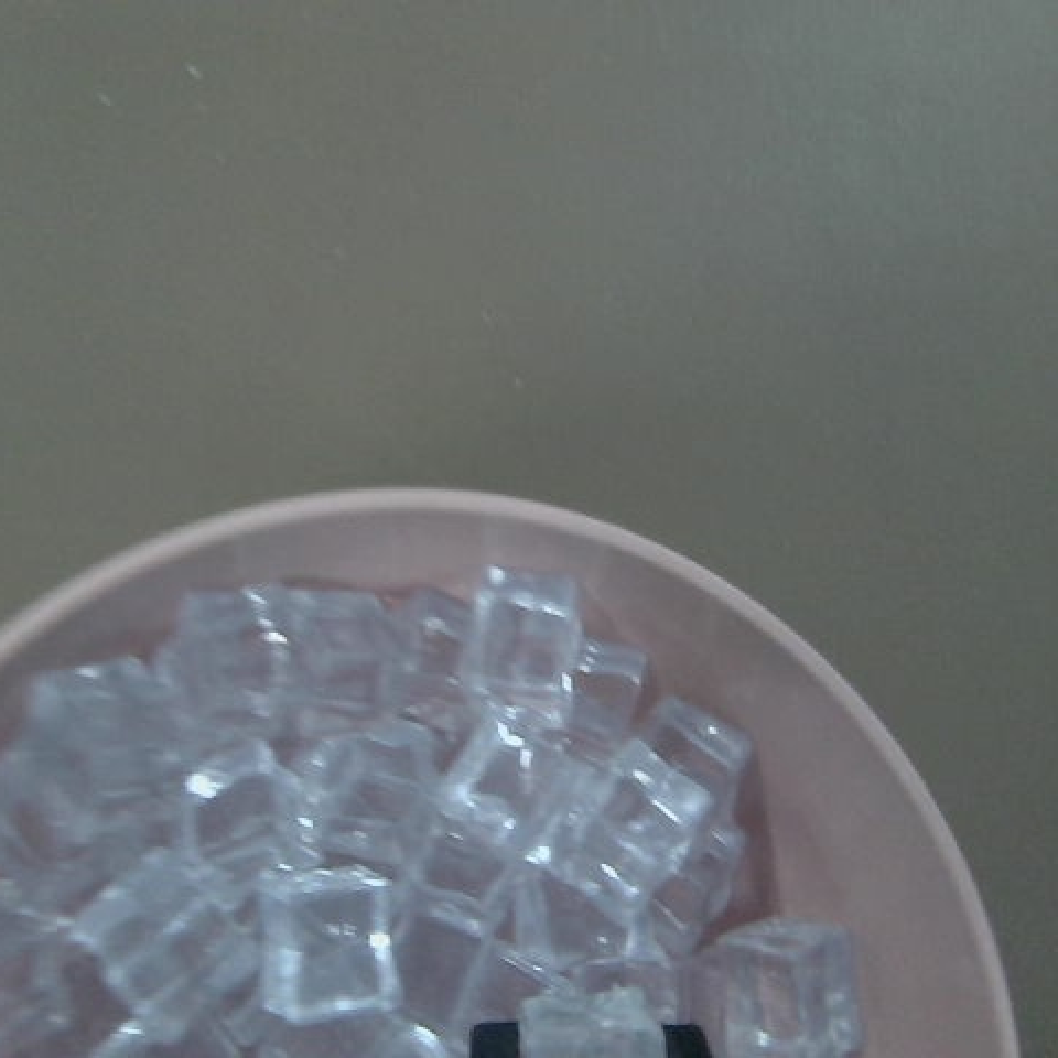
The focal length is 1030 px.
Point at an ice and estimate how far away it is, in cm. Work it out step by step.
Position in the image: (322, 915)
Edge pixels: (320, 872), (333, 1014)
Size in the image = √((333 − 320)² + (1014 − 872)²) = 143 px
Physical size ≈ 2.6 cm
Distance = focal length × physical size / size in the image = 1030 × 2.6 / 143 = 18.7 cm
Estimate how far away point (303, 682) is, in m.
0.198
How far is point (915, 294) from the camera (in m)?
0.304
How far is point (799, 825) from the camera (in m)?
0.214
